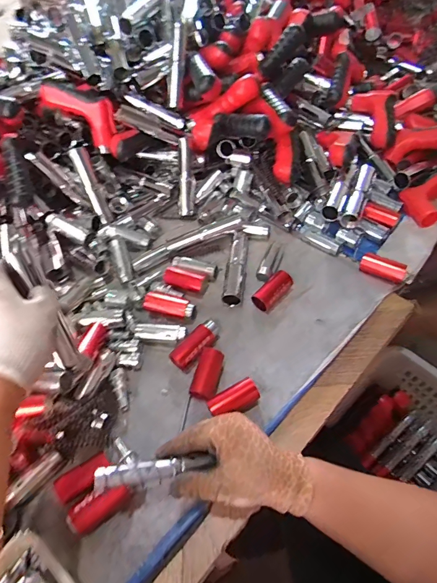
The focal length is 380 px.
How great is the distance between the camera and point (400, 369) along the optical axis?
33.01 inches

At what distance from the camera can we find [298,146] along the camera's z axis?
649 mm

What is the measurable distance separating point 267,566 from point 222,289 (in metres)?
0.681

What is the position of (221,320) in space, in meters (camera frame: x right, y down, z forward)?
(0.004, 0.042, 0.549)

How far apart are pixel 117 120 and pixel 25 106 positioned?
6.62 inches

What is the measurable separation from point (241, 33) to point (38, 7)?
344mm

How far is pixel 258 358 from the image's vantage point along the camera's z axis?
0.502 m

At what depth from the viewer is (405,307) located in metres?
0.535

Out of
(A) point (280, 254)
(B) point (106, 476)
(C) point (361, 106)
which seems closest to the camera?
(B) point (106, 476)

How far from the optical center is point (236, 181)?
0.666 m

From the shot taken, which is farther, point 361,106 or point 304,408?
point 361,106

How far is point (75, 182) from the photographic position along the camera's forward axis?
63.1cm

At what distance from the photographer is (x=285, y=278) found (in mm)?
552

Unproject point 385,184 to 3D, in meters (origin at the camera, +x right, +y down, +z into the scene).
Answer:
(0.281, -0.180, 0.646)

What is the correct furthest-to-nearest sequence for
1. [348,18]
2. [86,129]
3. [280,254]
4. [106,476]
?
[348,18] → [86,129] → [280,254] → [106,476]

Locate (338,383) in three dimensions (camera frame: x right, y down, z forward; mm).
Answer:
(151, 116, 485)

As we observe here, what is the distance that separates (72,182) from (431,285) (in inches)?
25.89

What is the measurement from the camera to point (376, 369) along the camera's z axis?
2.892ft

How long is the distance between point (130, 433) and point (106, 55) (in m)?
0.593

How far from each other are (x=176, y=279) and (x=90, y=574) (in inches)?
14.22

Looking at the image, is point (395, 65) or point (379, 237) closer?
point (379, 237)

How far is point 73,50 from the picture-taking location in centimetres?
63.1

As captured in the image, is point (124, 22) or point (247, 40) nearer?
point (124, 22)
